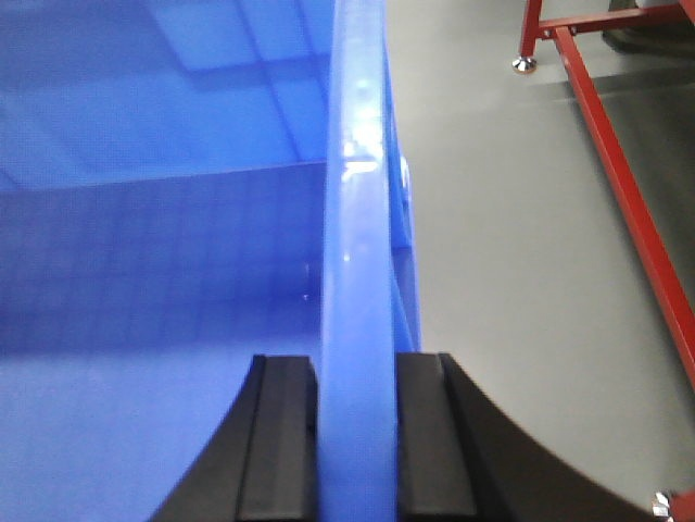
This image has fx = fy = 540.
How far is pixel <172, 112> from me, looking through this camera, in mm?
about 304 mm
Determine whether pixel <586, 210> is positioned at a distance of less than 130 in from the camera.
yes
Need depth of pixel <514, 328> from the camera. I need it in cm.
about 116.1 cm
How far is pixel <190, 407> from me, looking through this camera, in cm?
about 28.8 cm
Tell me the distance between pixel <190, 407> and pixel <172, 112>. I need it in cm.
about 16.3 cm
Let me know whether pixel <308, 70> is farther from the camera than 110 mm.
yes
